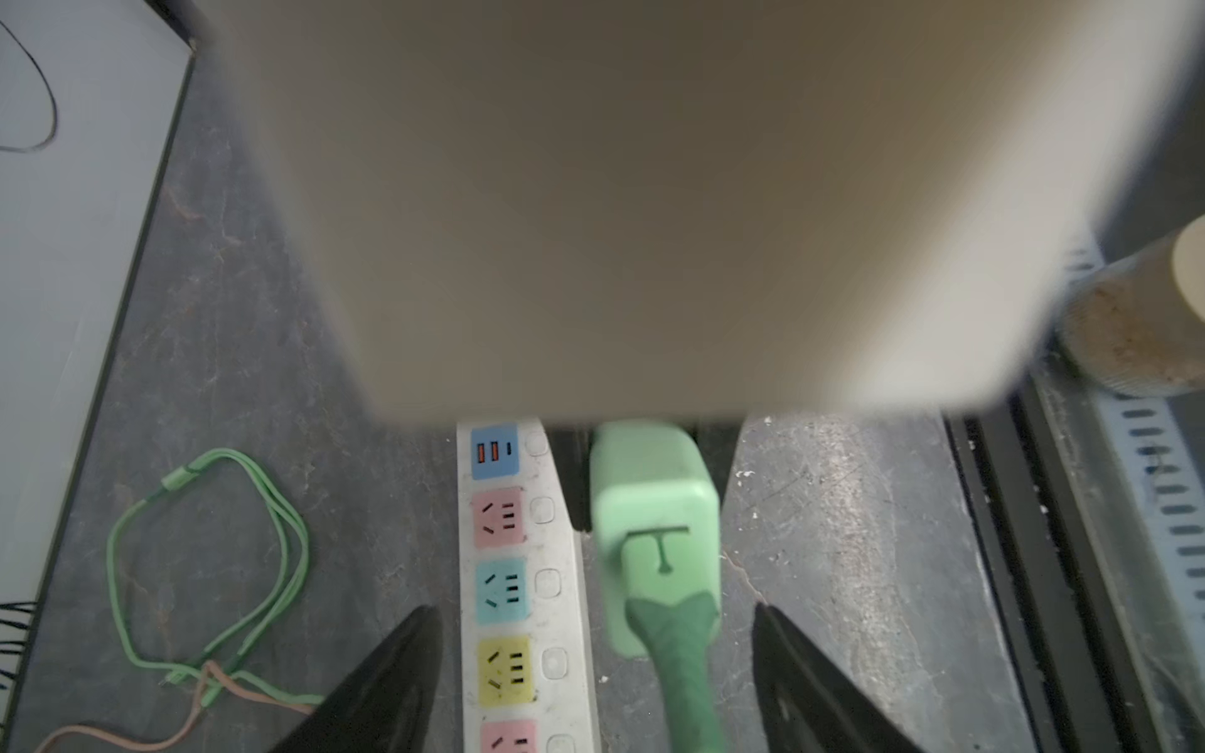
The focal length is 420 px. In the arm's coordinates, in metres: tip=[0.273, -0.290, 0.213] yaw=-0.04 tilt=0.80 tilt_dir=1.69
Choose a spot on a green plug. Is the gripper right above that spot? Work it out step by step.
Green plug: pixel (651, 521)
Going straight down, the gripper lands at: (641, 561)
Offset right in the image ≈ 0.014 m
Offset up in the image ≈ 0.021 m
Image right, in the arm's axes = (cos(yaw), sin(yaw)) = (cos(-0.04), sin(-0.04)) = (0.999, -0.040)
Image up, in the arm's axes = (-sin(yaw), cos(yaw)) = (0.040, 0.999)
Move = offset right × image right + offset up × image up = 0.014 × (0.999, -0.040) + 0.021 × (0.040, 0.999) = (0.015, 0.020) m
Target = tip + move = (0.273, -0.290) + (0.015, 0.020) = (0.288, -0.270) m
Distance to move = √(0.015² + 0.020²) = 0.025 m
Lined up (within 0.02 m)? 0.025 ≥ 0.02, so no
